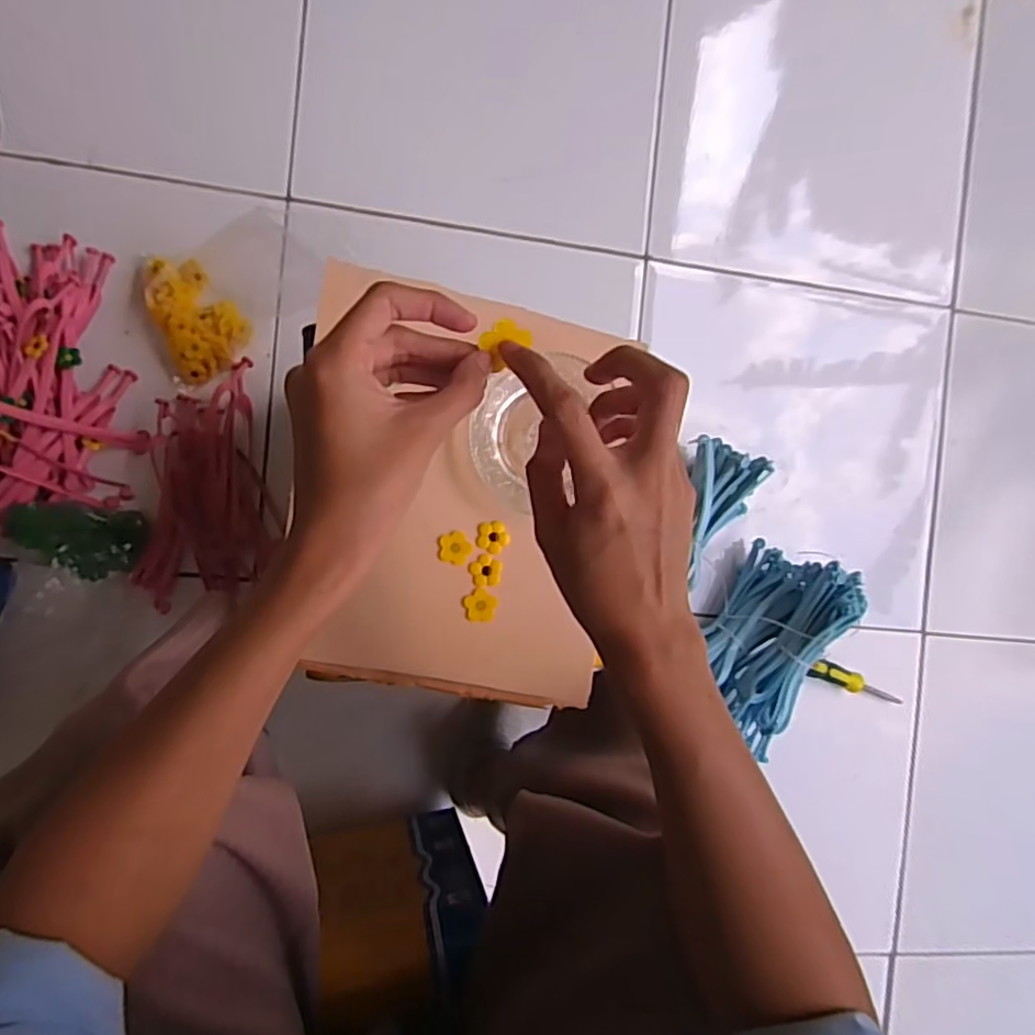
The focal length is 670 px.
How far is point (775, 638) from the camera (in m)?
0.67
